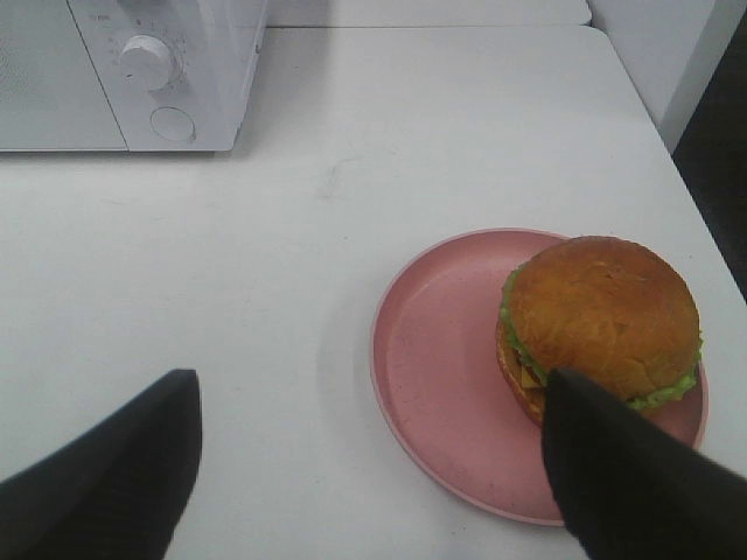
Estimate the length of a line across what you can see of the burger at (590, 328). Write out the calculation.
True size ≈ 10.8 cm
Endpoints: (497, 333), (698, 324)
Size in pixels = √((698 − 497)² + (333 − 324)²) = 201 px
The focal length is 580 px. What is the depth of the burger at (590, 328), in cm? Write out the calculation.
Depth = focal length × true size ÷ size in pixels = 580 × 10.8 ÷ 201 = 31.2 cm
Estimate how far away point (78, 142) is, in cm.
51.1
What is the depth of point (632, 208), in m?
0.488
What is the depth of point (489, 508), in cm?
31.1
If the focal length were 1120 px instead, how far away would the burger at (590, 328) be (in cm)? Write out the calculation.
Depth = focal length × true size ÷ size in pixels = 1120 × 10.8 ÷ 201 = 60.2 cm
